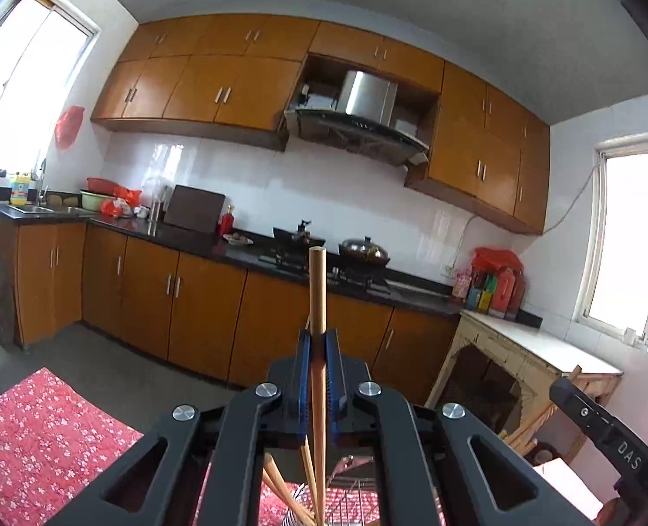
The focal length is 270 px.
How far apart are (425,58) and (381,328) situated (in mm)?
1792

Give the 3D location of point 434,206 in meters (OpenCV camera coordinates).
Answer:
(0.815, -0.424, 1.841)

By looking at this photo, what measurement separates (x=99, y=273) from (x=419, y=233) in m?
2.17

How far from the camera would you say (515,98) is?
140.9 centimetres

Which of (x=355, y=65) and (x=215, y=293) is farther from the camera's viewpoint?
(x=355, y=65)

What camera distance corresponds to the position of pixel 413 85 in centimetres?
139.3

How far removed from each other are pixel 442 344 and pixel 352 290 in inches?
24.43

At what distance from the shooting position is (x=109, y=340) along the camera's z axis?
1.26 m

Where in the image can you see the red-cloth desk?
(37, 435)

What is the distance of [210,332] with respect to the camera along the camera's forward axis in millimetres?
1283

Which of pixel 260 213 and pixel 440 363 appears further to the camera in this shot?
pixel 260 213

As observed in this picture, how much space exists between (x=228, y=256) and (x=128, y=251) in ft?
2.04

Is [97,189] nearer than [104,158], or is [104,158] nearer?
[97,189]

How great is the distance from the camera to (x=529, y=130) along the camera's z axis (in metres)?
1.44

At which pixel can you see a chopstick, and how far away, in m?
(318,318), 0.111 m

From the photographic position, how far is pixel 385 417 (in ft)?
0.21

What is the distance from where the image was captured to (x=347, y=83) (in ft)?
4.66

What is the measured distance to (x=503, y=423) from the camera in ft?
3.18

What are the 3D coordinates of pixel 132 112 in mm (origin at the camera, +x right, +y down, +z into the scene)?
(-1315, -1055, 1288)
